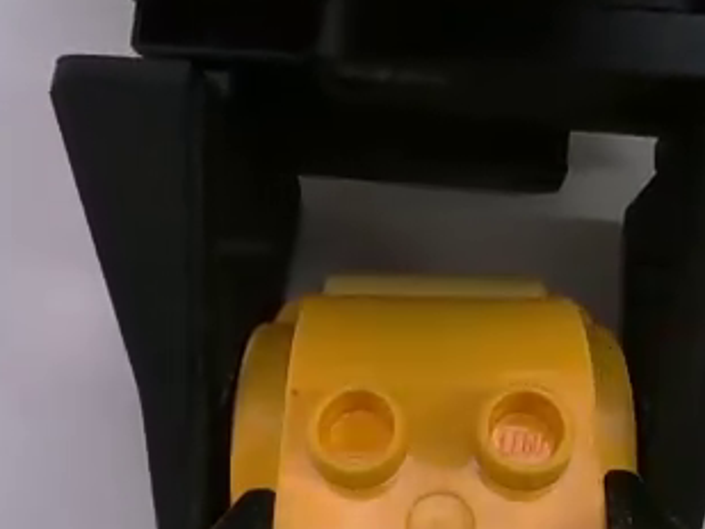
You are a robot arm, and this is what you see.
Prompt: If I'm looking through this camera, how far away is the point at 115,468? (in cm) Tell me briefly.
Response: The depth is 15 cm.

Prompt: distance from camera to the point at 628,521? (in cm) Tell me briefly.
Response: The depth is 8 cm.

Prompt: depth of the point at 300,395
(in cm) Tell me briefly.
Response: 9 cm from the camera.

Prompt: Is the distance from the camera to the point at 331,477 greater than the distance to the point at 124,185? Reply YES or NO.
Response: NO

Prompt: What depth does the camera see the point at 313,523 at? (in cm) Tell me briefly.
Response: Roughly 9 cm.

